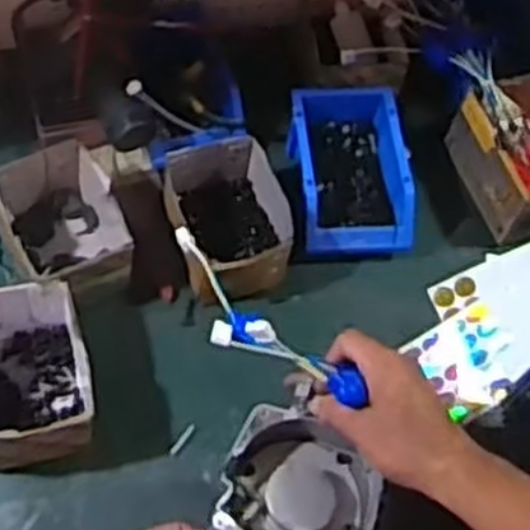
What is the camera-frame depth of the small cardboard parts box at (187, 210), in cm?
102.6
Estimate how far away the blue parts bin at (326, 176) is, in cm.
105.9
